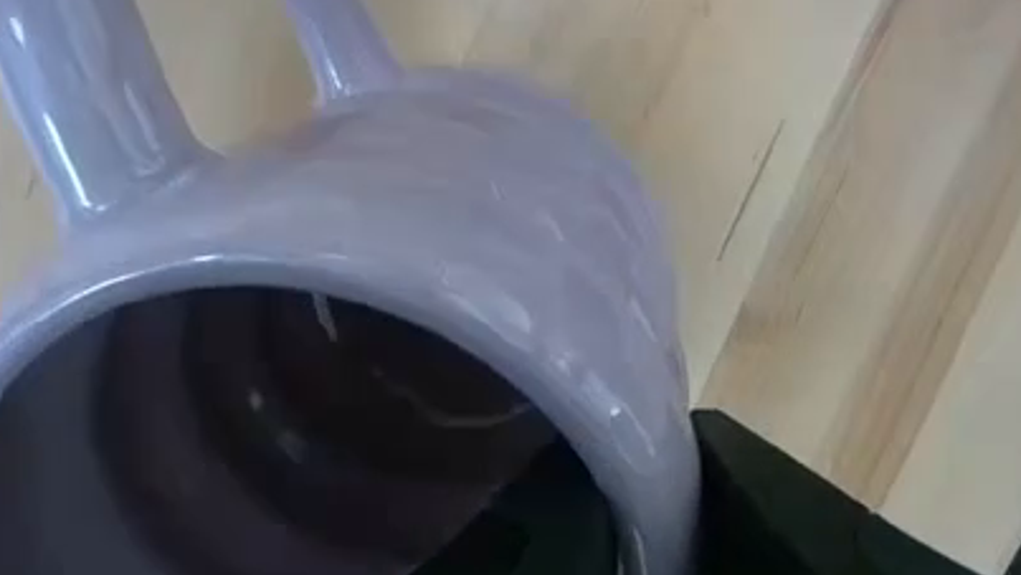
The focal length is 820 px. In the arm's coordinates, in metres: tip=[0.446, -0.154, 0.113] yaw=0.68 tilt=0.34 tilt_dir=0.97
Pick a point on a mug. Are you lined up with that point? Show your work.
Mug: pixel (421, 244)
Going straight down, the gripper lands at: (492, 286)
Offset right in the picture ≈ -0.032 m
Offset up in the picture ≈ 0.032 m
Picture right, in the arm's axes = (cos(yaw), sin(yaw)) = (cos(0.68), sin(0.68)) = (0.778, 0.629)
Picture up, in the arm's axes = (-sin(yaw), cos(yaw)) = (-0.629, 0.778)
Move = offset right × picture right + offset up × picture up = -0.032 × (0.778, 0.629) + 0.032 × (-0.629, 0.778) = (-0.045, 0.005) m
Target = tip + move = (0.446, -0.154) + (-0.045, 0.005) = (0.401, -0.149) m
Length of the move = √((-0.045)² + 0.005²) = 0.045 m
Lined up (within 0.02 m)? 0.045 ≥ 0.02, so no
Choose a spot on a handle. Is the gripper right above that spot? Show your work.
Handle: pixel (67, 24)
Going straight down, the gripper lands at: (492, 286)
Offset right in the picture ≈ -0.061 m
Offset up in the picture ≈ 0.052 m
Picture right, in the arm's axes = (cos(yaw), sin(yaw)) = (cos(0.68), sin(0.68)) = (0.778, 0.629)
Picture up, in the arm's axes = (-sin(yaw), cos(yaw)) = (-0.629, 0.778)
Move = offset right × picture right + offset up × picture up = -0.061 × (0.778, 0.629) + 0.052 × (-0.629, 0.778) = (-0.080, 0.002) m
Target = tip + move = (0.446, -0.154) + (-0.080, 0.002) = (0.366, -0.152) m
Length of the move = √((-0.080)² + 0.002²) = 0.080 m
Lined up (within 0.02 m)? 0.080 ≥ 0.02, so no
